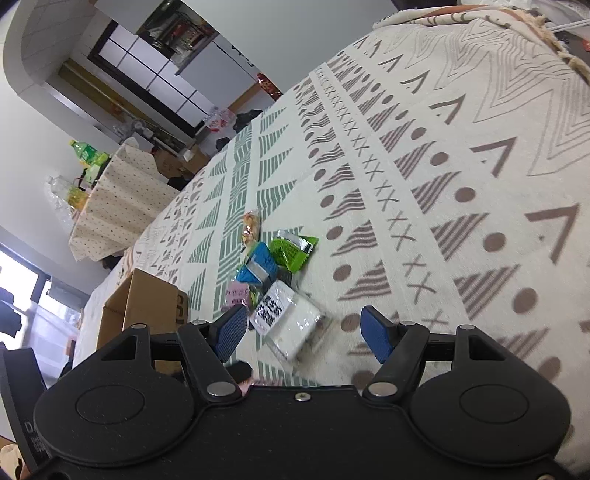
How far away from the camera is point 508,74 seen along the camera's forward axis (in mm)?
160

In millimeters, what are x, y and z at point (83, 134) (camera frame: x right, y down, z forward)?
(-1494, -733, 1325)

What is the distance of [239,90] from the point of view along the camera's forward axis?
92.51 inches

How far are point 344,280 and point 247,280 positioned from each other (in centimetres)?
8.2

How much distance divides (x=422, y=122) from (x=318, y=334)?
0.221 meters

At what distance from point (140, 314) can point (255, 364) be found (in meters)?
0.167

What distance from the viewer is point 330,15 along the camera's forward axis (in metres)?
1.041

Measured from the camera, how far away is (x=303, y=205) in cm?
30.8

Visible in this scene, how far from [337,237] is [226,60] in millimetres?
2587

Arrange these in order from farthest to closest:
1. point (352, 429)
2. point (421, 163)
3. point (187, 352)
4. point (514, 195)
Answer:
point (421, 163) > point (514, 195) > point (187, 352) > point (352, 429)

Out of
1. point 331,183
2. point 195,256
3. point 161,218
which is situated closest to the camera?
point 331,183

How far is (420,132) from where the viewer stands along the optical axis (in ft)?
0.768

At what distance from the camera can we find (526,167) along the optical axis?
143 mm

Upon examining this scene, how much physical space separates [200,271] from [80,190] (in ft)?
2.841

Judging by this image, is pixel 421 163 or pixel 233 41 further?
pixel 233 41

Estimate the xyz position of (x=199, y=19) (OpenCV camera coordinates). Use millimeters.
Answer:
(-1075, -2323, 2001)

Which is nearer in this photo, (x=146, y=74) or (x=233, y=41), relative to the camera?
(x=233, y=41)

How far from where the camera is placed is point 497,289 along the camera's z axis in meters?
0.133

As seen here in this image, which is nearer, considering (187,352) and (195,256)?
(187,352)

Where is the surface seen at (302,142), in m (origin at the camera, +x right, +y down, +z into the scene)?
(0.000, -0.142, 0.377)

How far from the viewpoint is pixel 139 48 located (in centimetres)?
209.4

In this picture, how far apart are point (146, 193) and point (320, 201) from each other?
3.014 ft

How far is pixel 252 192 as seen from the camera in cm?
40.3
